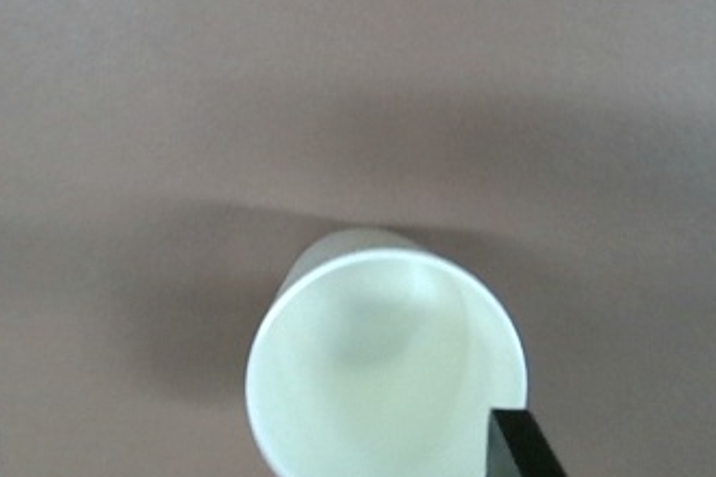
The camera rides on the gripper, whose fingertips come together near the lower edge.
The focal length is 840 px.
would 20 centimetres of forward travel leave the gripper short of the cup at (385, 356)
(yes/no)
No
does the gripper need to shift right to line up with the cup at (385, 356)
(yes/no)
Yes
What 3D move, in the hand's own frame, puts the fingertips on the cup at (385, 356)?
4.4 centimetres to the right; 3.1 centimetres down; 14.3 centimetres forward
